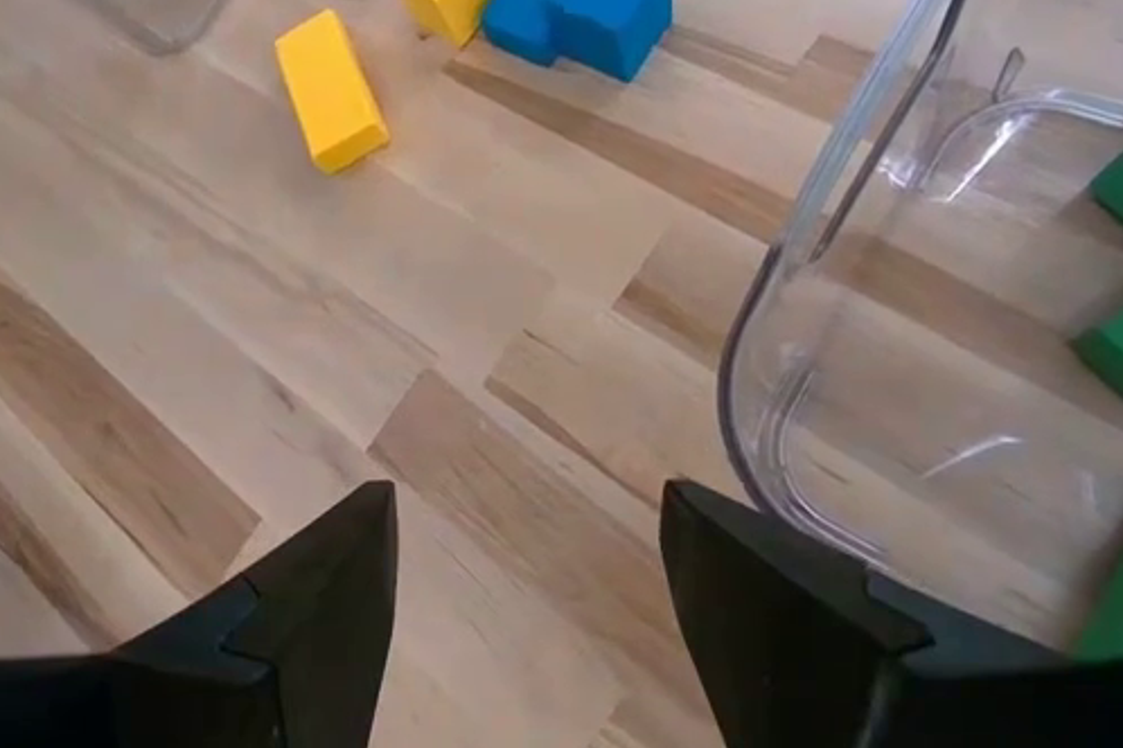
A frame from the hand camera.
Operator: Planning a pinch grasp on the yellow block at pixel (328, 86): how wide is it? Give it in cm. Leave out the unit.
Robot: 3.0
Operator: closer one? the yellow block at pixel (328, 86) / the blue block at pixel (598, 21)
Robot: blue block
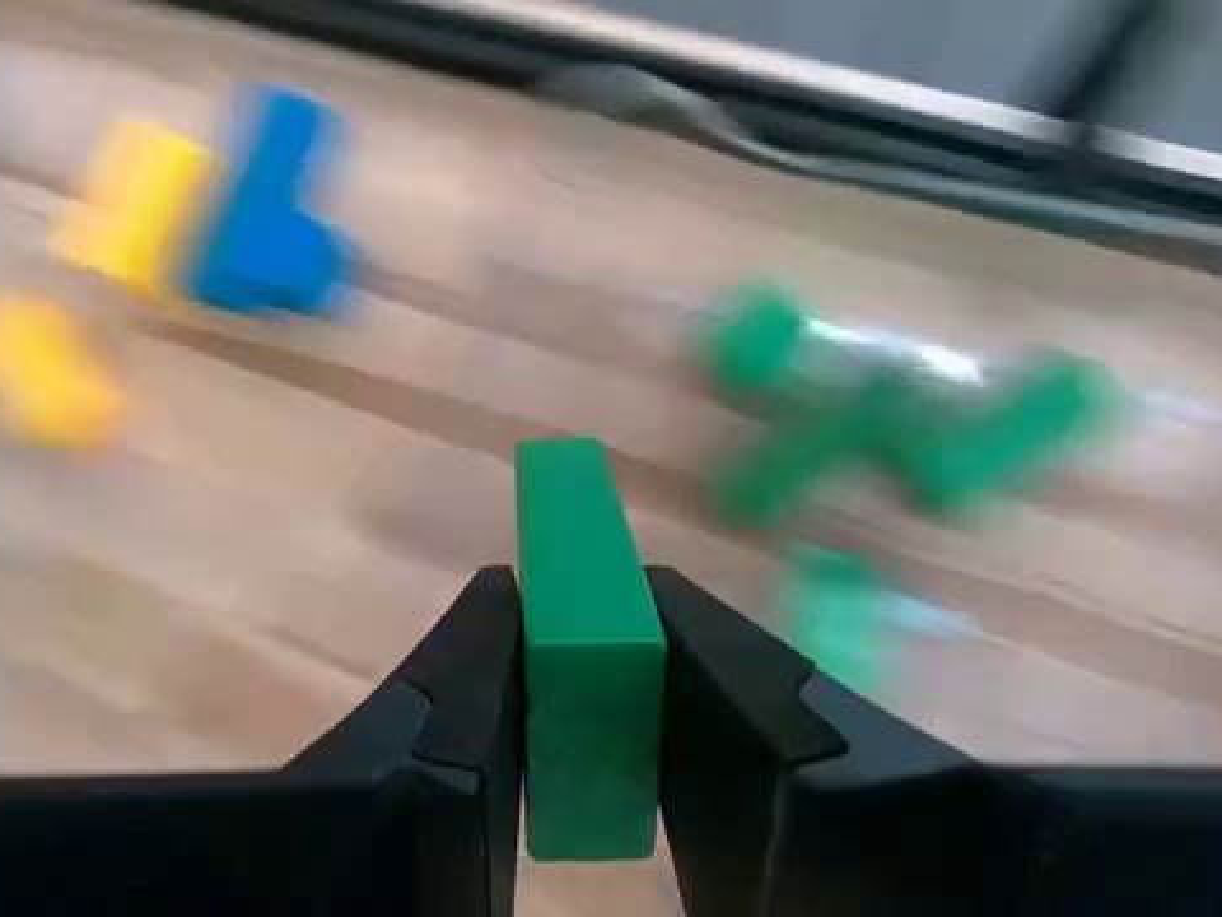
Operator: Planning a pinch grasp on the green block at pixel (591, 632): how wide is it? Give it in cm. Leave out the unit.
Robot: 1.4
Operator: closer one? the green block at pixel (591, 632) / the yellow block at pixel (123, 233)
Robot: green block
